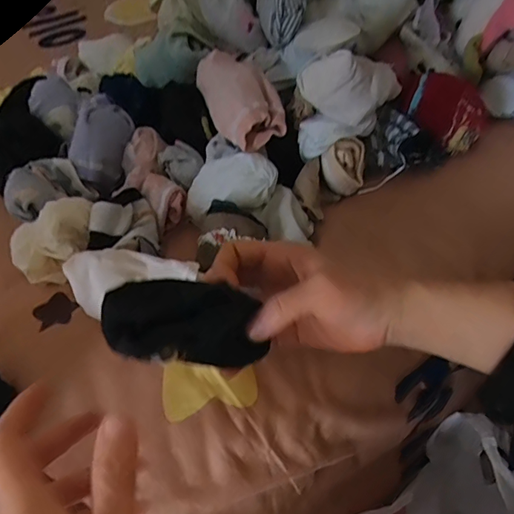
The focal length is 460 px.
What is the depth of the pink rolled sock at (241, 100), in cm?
44.3
